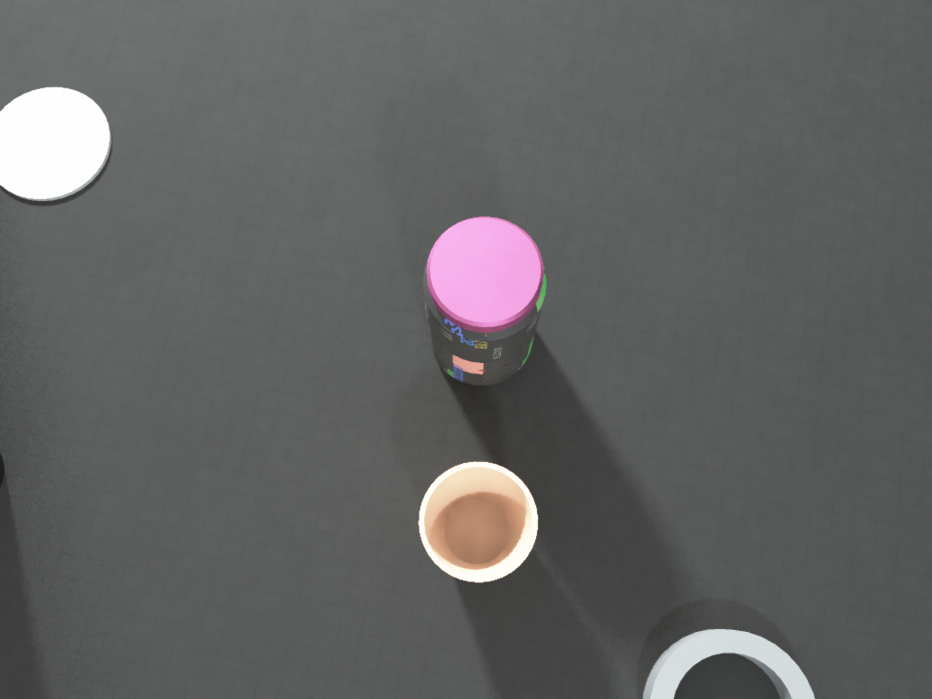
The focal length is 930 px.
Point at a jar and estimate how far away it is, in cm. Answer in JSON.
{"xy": [483, 299], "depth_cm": 52.1}
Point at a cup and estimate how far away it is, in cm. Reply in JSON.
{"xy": [478, 521], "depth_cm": 61.7}
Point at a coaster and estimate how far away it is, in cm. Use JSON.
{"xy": [51, 144], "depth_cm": 69.2}
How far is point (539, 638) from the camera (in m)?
0.601
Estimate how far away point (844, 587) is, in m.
0.610
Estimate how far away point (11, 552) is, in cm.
61.5
